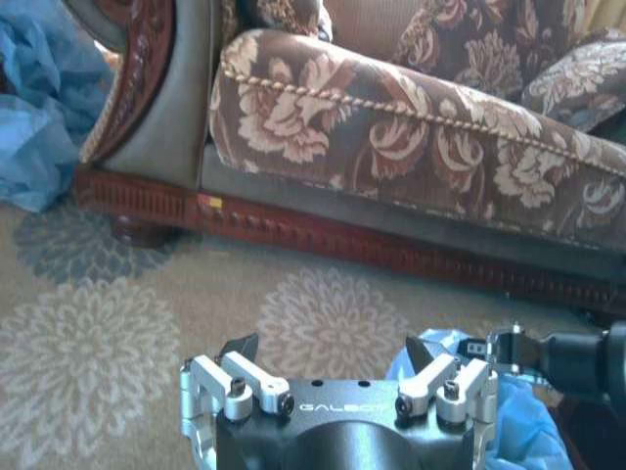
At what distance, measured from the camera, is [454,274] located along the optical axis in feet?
3.13

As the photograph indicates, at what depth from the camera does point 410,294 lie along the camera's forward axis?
1.02 m

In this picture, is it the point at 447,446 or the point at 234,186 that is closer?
the point at 447,446

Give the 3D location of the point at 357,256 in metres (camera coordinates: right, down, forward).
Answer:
(0.111, 0.038, 0.890)

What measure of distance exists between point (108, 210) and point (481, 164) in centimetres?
89.0

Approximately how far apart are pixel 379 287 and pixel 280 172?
464 millimetres

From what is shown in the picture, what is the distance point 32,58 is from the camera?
0.94 metres

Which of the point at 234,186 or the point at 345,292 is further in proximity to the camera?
the point at 345,292

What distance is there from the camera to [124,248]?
2.694 ft

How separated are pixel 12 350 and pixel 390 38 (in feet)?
4.74

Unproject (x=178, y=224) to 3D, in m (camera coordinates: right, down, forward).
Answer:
(-0.347, -0.024, 0.792)

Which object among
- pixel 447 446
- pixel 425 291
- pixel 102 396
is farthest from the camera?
pixel 425 291

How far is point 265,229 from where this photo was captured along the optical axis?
831 mm

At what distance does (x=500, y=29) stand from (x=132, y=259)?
145.1cm

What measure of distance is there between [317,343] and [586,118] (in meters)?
1.06

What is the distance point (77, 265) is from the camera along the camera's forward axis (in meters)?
0.74

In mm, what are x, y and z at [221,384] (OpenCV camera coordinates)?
(-41, 47, 136)

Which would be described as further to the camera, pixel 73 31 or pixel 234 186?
pixel 73 31

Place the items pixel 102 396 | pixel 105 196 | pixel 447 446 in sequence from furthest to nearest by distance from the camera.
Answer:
pixel 105 196 → pixel 102 396 → pixel 447 446

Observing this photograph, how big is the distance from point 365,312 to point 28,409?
71.7 cm

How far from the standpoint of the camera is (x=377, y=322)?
88.5 centimetres

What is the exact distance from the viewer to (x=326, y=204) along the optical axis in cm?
83.4

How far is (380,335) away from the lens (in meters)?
0.86
